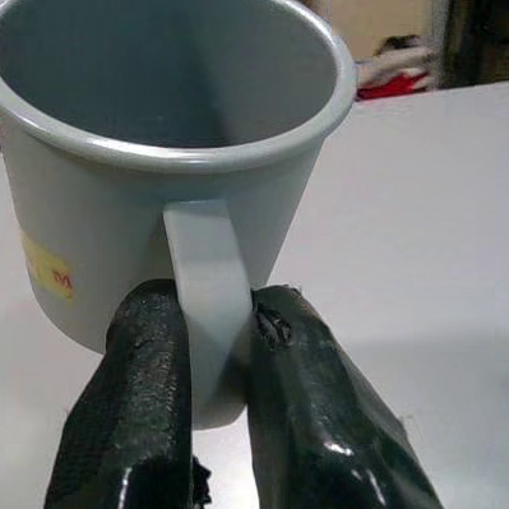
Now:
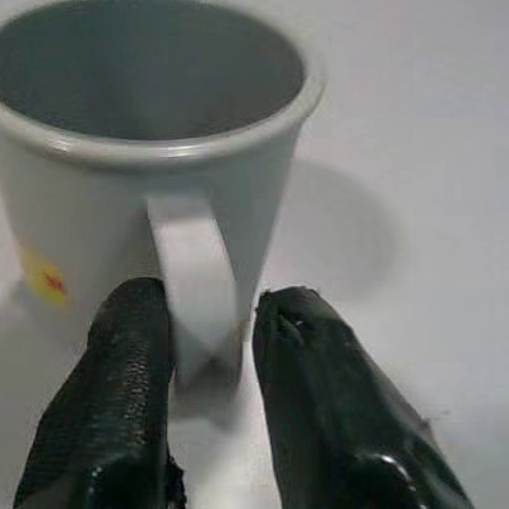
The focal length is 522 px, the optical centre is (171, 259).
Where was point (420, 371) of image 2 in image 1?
[343, 322]
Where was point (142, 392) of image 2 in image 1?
on the gripper
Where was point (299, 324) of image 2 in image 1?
on the gripper
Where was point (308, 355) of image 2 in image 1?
on the gripper
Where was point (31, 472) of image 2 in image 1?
on the gripper
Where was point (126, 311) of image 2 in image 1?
on the gripper
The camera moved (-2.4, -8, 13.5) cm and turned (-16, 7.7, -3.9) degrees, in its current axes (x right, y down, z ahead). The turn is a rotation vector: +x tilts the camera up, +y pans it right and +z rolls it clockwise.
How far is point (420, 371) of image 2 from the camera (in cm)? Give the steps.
In image 1: (343, 322)
Lens distortion: small
Without the rotation = (343, 322) rotated by (16, -7.7, 3.9) degrees = (269, 184)
Parallax in y = 184 - 371 = -187 px
Pixels from centre = 184 - 259 = -75 px
Depth = (focal length * move down - pixels from centre * move ahead) / parallax = (522 * (-8) - (-75) * 13.5) / (-187) = (-4176 - (-1012.5)) / (-187) = -3163.5 / (-187) = 16.9 cm
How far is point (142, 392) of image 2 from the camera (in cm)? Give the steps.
In image 1: it moves with the camera, so can't triangulate
Estimated depth ≈ 6.7 cm
